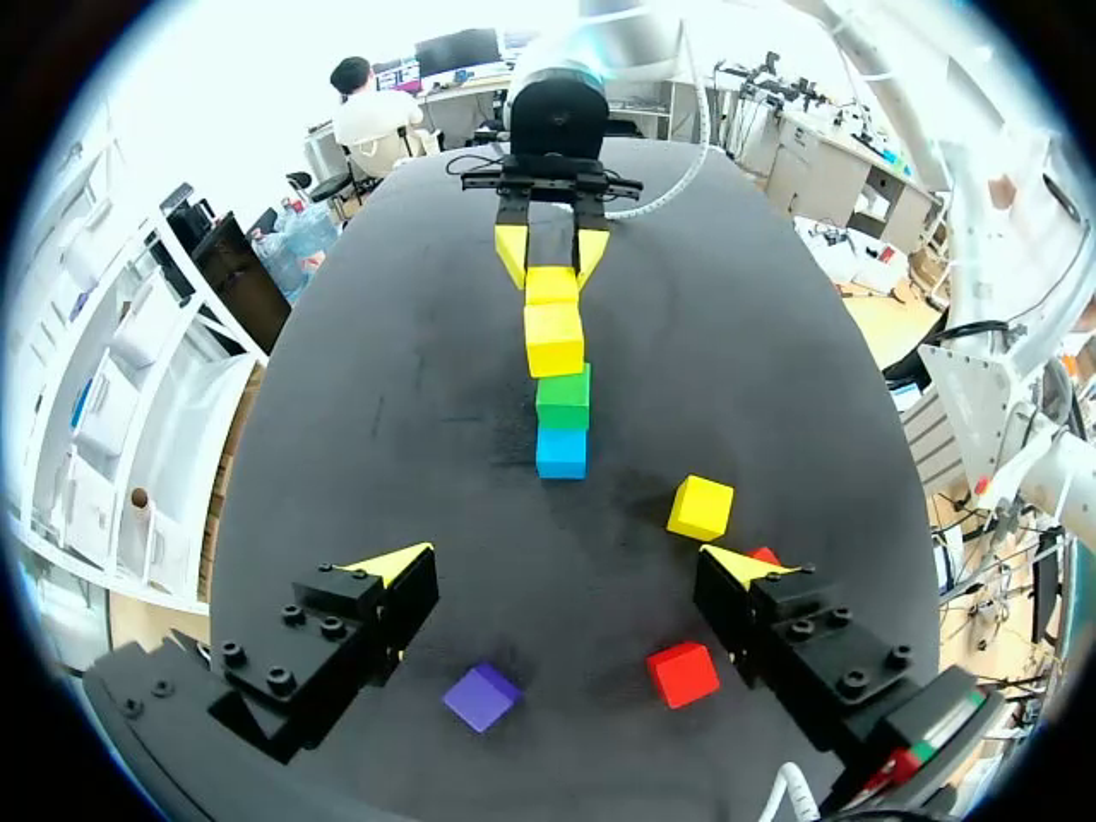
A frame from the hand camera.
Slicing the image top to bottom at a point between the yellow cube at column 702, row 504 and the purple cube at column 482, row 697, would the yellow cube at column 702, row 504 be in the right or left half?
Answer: Right.
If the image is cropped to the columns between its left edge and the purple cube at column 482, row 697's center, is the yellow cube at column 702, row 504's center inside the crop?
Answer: No.
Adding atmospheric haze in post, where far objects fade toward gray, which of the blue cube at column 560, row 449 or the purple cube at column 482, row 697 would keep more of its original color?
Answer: The purple cube.
